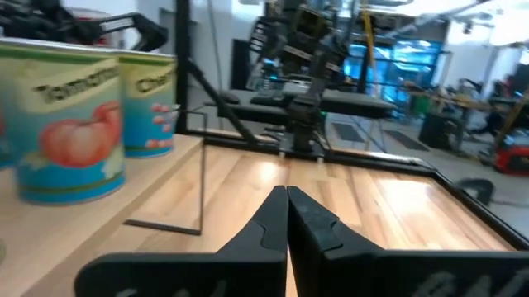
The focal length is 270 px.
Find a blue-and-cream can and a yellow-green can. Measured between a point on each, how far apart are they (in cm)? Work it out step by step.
Blue-and-cream can: at (66, 124), depth ≈ 16.2 cm
Yellow-green can: at (149, 99), depth ≈ 24.8 cm
Offset in the image plane ≈ 3.4 cm
Depth offset = 24.8 - 16.2 = 8.6 cm
Straight-line distance = √(offset in the image plane² + depth offset²) = √(3.4² + 8.6²) = 9.2 cm
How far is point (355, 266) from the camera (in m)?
0.045
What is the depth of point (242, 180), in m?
0.582
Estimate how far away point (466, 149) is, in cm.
435.2
